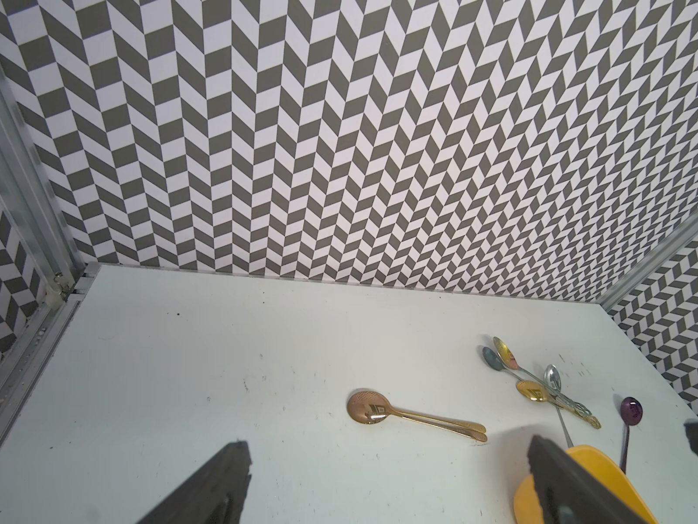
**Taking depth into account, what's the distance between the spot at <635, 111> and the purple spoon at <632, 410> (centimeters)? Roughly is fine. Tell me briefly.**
49 cm

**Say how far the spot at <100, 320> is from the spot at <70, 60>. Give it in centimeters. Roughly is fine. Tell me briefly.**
~27 cm

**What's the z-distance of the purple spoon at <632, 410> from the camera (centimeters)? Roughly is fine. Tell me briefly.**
It's 50 cm away.

